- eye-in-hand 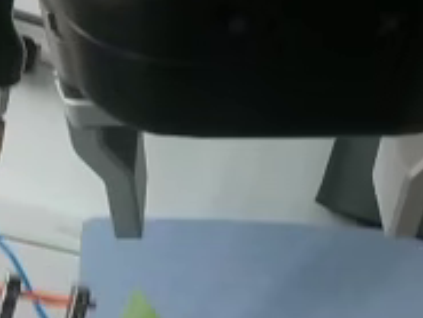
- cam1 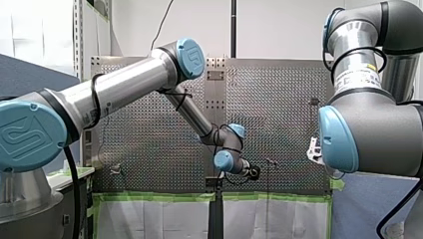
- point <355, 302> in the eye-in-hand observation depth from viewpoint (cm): 101.9
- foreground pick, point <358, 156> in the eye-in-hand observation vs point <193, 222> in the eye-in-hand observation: point <193, 222> in the eye-in-hand observation
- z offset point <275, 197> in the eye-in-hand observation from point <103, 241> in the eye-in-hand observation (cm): 33.0
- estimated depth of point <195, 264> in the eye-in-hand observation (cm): 104.1
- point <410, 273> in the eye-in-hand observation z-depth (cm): 111.6
